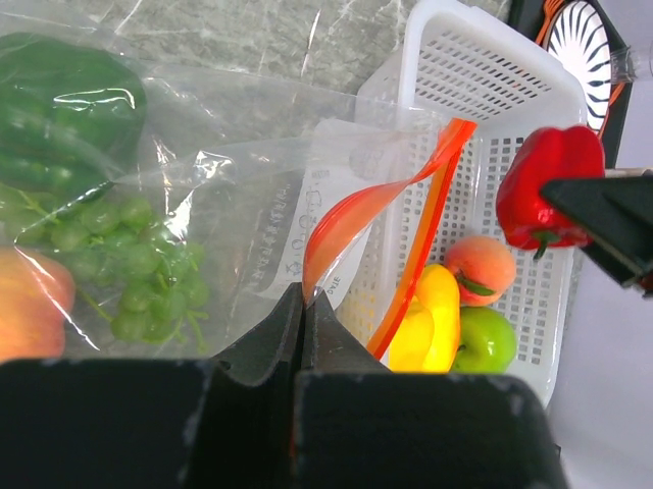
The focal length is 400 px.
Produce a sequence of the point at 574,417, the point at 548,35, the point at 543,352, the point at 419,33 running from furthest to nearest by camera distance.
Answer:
the point at 574,417
the point at 548,35
the point at 543,352
the point at 419,33

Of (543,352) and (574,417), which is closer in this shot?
(543,352)

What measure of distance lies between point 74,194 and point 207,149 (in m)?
0.094

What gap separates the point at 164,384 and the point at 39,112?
269 millimetres

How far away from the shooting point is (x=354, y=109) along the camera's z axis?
0.366m

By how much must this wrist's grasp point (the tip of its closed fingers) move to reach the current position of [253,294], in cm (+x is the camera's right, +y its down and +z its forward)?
(-5.3, 2.2, 18.0)

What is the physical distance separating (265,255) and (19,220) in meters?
0.166

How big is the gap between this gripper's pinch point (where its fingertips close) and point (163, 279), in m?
0.172

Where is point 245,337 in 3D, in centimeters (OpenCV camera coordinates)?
(-1.9, 2.1, 9.4)

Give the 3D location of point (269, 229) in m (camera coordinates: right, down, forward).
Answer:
(-0.046, -0.014, 0.332)

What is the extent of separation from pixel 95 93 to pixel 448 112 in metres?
0.330

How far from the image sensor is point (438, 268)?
0.398 m

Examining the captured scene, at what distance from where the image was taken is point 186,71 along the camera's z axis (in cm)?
28.3

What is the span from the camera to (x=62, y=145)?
242 millimetres

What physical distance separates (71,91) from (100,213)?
0.254 ft

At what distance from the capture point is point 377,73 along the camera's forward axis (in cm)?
32.2

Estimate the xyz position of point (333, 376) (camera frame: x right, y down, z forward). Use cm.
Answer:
(0.1, 1.1, 3.3)

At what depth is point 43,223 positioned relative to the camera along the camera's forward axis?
23.8 centimetres

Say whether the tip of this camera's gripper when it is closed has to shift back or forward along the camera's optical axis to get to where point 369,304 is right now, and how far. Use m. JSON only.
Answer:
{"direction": "forward", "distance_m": 0.131}

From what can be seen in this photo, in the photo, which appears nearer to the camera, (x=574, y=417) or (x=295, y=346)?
(x=295, y=346)

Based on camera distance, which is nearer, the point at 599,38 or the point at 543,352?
the point at 543,352

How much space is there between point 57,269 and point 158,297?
6.5 cm

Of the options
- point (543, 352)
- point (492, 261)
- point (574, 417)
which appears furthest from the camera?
point (574, 417)

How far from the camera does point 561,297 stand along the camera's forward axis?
428 mm

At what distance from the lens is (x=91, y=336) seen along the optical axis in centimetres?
26.3

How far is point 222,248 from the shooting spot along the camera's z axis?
312 mm

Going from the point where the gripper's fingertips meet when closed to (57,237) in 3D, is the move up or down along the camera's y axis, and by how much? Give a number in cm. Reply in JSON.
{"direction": "up", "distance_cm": 2.3}
